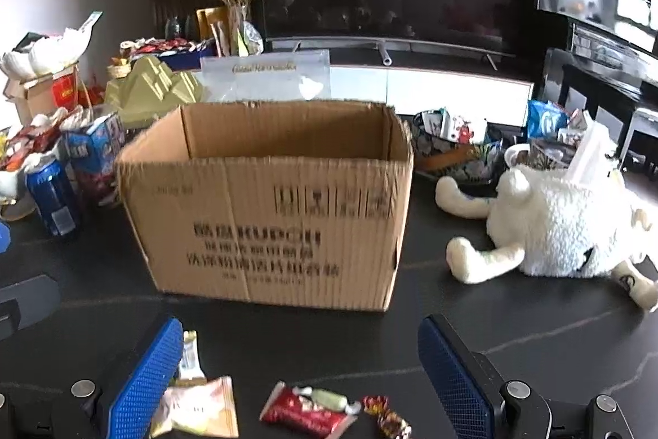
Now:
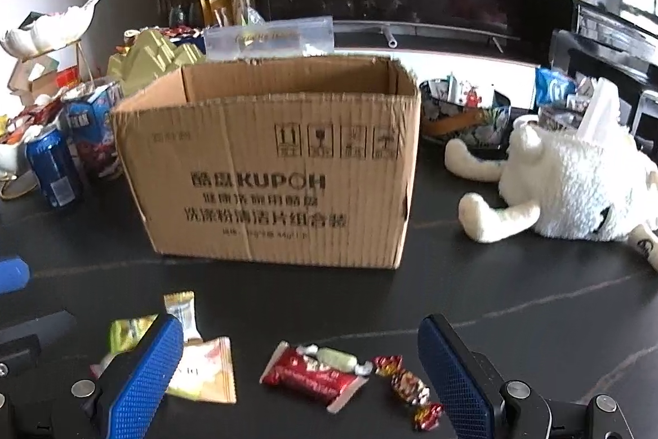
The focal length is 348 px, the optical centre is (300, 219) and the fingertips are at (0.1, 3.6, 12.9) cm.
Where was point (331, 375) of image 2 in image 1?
[324, 414]
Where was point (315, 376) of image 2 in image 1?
[309, 415]
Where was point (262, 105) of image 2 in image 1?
[262, 168]
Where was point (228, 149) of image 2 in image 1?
[229, 204]
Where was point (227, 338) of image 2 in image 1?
[229, 377]
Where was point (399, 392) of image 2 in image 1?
[384, 430]
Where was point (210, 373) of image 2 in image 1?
[214, 411]
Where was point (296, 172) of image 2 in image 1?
[293, 227]
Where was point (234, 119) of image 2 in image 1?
[236, 179]
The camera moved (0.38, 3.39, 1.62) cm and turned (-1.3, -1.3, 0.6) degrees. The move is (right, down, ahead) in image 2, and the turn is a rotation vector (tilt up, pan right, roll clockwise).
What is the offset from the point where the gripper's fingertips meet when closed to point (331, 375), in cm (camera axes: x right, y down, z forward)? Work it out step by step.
In image 1: (324, 414)
Lens distortion: too large to triangulate
Estimated depth ≈ 20.4 cm
Right of the camera ≈ 2.0 cm
Down from the camera ≈ 9.8 cm
Offset = (right, down, depth) - fingertips = (2.0, 9.8, 20.4) - (0.1, 3.6, 12.9) = (1.9, 6.2, 7.5) cm
Between the fingers? no
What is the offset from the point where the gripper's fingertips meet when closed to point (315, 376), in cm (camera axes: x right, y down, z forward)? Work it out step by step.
In image 1: (309, 415)
Lens distortion: too large to triangulate
Estimated depth ≈ 20.4 cm
Right of the camera ≈ 0.9 cm
Down from the camera ≈ 9.9 cm
Offset = (right, down, depth) - fingertips = (0.9, 9.9, 20.4) - (0.1, 3.6, 12.9) = (0.8, 6.3, 7.5) cm
Between the fingers? no
